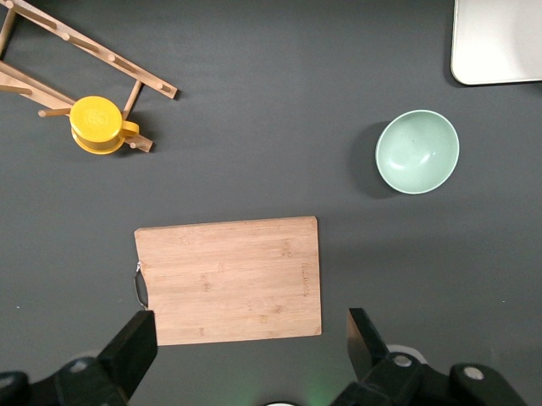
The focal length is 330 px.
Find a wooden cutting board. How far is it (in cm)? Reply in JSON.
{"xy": [235, 281], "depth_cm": 61.2}
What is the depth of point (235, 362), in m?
0.665
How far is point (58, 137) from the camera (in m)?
0.565
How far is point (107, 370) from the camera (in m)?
0.111
